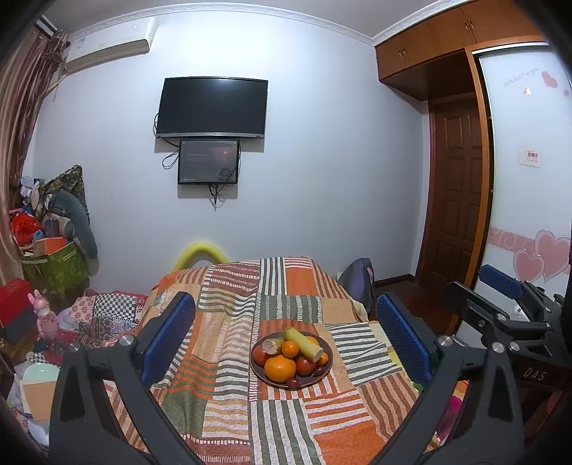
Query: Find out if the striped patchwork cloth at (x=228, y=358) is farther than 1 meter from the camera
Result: no
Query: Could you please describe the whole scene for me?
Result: A bed with a striped patchwork cover fills the lower part of the room, and black gripper arms with blue pads reach in from the bottom and right. Two dark screens hang on the pale wall behind it, with an air conditioner at the upper left. Assorted belongings and a pink toy rabbit sit on the left, while a brown wooden door and a white panel with pink hearts are on the right.
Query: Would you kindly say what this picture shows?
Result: It shows a bedroom seen from between gripper arms, with a dark dish of round produce resting on a patchwork bedspread.
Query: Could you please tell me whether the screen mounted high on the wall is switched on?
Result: No, the screen is dark.
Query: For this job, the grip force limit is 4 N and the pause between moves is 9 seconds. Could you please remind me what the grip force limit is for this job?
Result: The grip force limit is 4 N.
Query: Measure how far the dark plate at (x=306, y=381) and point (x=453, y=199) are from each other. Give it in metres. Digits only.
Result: 2.21
